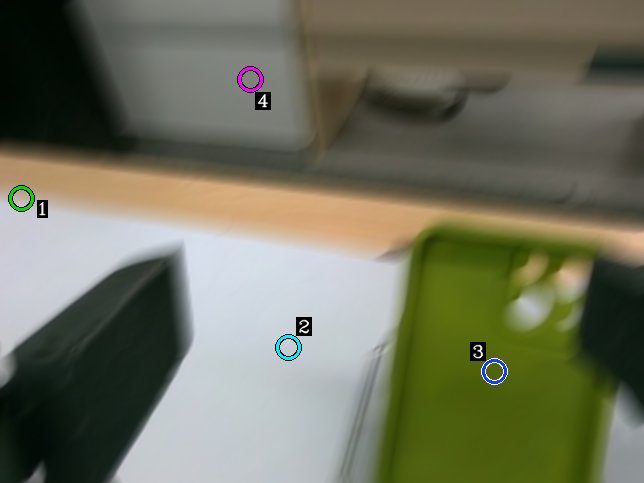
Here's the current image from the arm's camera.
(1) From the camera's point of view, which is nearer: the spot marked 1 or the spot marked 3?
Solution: The spot marked 3.
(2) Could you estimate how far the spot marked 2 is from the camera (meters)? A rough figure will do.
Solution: 0.27 m.
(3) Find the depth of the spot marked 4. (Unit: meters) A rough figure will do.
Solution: 1.42 m.
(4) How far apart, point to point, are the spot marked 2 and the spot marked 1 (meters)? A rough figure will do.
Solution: 0.33 m.
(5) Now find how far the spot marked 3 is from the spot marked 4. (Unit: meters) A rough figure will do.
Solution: 1.42 m.
